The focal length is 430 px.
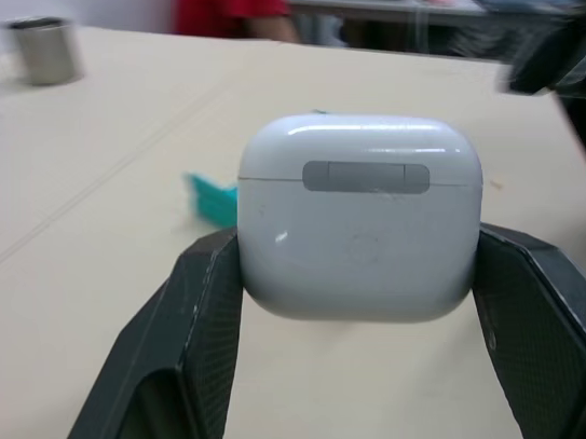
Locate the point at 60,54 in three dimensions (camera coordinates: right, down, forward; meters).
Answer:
(-0.333, -0.238, 0.608)

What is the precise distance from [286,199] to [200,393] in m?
0.04

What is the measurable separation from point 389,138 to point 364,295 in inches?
1.27

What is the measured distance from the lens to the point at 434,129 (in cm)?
8.5

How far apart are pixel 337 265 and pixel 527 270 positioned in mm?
35

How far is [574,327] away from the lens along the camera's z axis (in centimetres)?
5.9

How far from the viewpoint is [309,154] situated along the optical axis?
8.6cm

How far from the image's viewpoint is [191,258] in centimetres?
8.3

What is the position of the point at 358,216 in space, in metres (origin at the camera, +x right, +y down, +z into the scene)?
(0.013, -0.001, 0.086)

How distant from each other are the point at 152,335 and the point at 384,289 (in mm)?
45

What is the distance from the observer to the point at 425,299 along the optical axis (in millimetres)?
85

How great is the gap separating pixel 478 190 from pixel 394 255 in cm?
2.3

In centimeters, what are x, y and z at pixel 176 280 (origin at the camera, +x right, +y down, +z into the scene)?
(-2.0, 1.1, 7.5)

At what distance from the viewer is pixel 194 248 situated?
3.47 inches

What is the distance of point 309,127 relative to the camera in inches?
3.40

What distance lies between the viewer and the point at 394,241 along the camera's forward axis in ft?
0.28

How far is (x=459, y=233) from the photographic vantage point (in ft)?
0.28

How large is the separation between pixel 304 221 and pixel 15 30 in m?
0.65
